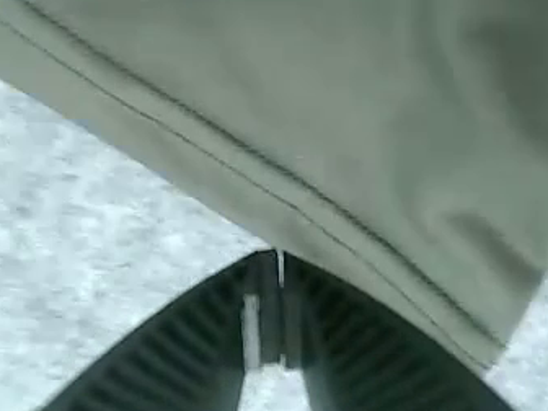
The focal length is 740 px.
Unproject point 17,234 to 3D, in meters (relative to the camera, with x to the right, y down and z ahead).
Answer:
(-0.066, 0.007, 0.196)

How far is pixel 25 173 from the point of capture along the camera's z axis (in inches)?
7.31

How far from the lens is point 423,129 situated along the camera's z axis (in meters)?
0.156

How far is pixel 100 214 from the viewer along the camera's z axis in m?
0.193

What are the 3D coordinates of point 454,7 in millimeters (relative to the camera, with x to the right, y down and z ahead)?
(36, -40, 145)

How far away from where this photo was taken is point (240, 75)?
151mm

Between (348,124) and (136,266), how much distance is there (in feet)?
0.253

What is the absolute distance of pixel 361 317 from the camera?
0.114 meters

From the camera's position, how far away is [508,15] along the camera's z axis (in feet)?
0.478

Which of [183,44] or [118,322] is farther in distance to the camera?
[118,322]

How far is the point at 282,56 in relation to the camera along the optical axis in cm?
14.9

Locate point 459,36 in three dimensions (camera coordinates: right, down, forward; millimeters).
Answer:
(38, -34, 147)

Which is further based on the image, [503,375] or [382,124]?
[503,375]

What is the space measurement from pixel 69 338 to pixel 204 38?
4.20 inches

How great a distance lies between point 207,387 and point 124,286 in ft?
0.343

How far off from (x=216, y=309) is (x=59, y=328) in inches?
4.27

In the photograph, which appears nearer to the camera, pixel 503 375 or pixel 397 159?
pixel 397 159

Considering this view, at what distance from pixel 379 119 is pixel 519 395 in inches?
4.75

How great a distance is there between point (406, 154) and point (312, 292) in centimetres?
5.0

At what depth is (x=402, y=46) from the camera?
0.148 m

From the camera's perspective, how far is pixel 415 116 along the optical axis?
0.507ft
